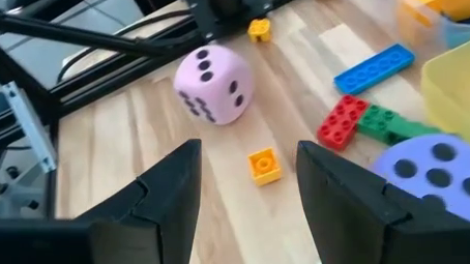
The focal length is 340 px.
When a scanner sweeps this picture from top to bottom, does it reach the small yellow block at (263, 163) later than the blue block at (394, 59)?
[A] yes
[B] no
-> [A] yes
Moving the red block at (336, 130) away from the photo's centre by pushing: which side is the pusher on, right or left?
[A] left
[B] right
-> [A] left
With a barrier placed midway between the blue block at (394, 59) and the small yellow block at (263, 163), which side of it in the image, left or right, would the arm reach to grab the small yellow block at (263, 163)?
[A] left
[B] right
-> [A] left
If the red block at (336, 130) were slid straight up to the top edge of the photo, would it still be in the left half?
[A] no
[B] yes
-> [A] no
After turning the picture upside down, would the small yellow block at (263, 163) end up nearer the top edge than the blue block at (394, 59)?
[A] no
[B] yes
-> [B] yes
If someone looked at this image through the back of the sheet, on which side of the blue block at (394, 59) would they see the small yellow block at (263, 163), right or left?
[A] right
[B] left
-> [A] right
